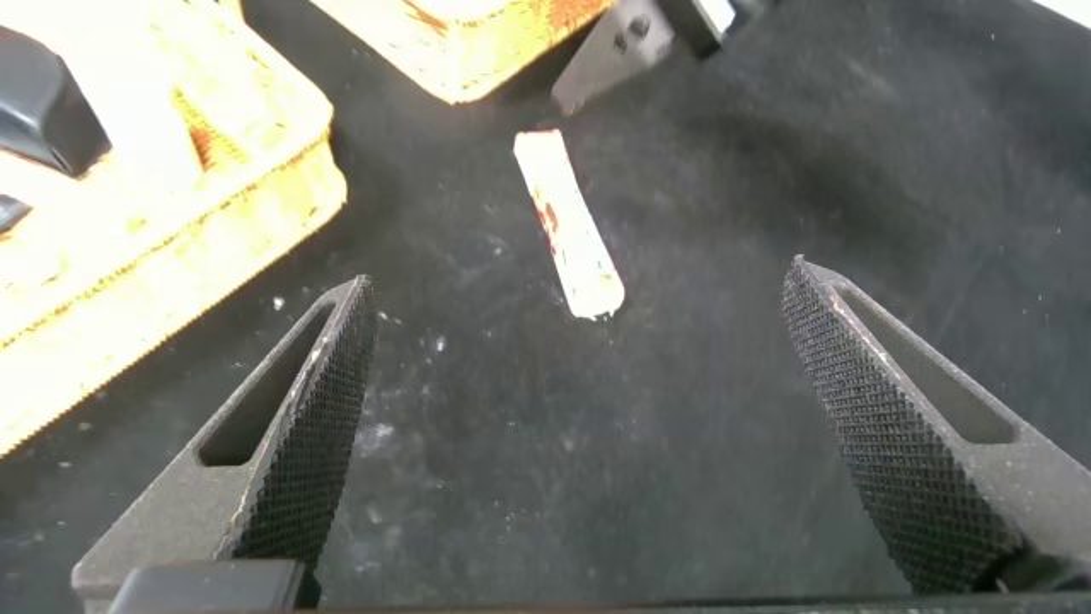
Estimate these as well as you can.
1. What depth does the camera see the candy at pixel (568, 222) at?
approximately 327 millimeters
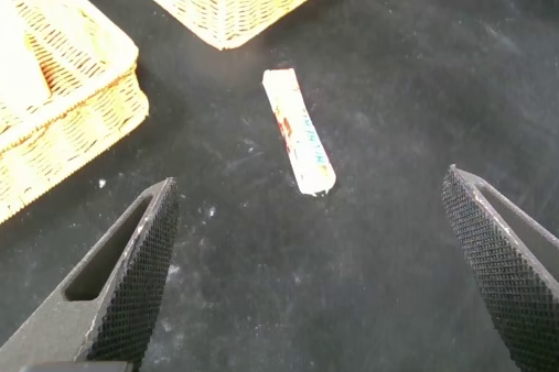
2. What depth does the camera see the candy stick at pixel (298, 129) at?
approximately 314 millimeters
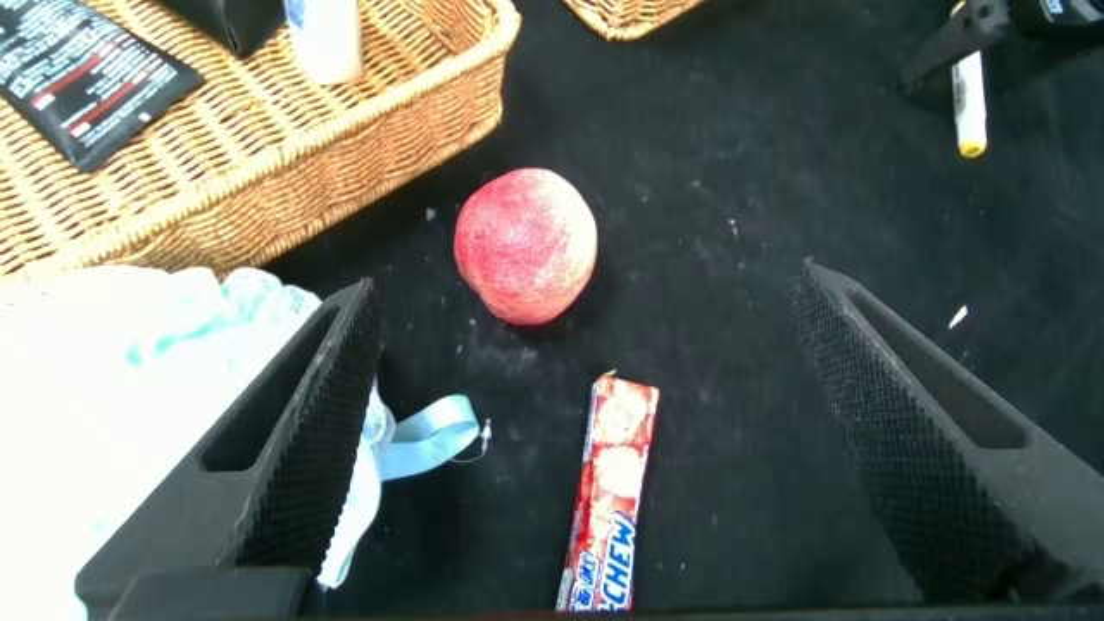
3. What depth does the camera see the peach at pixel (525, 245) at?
approximately 233 millimeters
